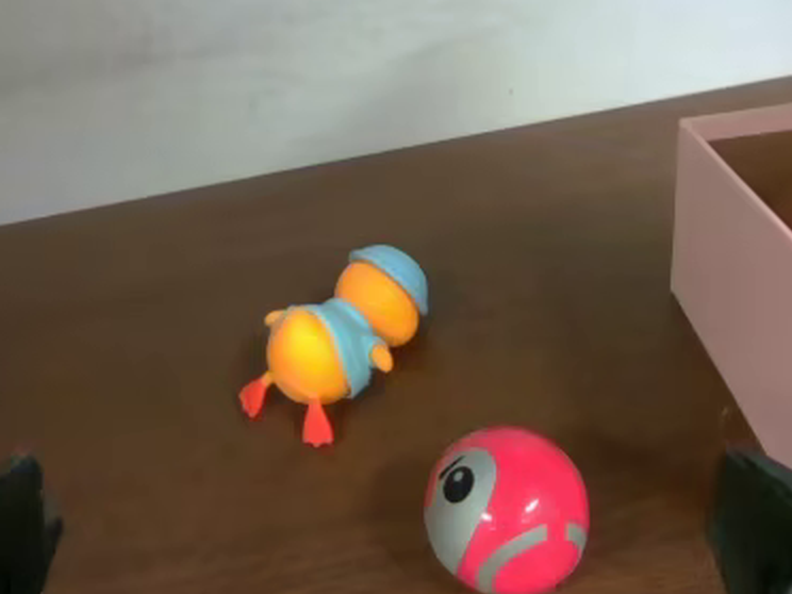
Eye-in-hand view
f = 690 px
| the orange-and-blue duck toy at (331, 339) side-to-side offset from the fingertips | 1 in to the left |
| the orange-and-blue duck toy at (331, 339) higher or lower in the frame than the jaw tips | higher |
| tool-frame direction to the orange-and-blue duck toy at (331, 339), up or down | down |
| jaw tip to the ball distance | 6 in |
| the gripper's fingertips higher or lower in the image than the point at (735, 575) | higher |
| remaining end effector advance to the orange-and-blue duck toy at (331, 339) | 8 in |
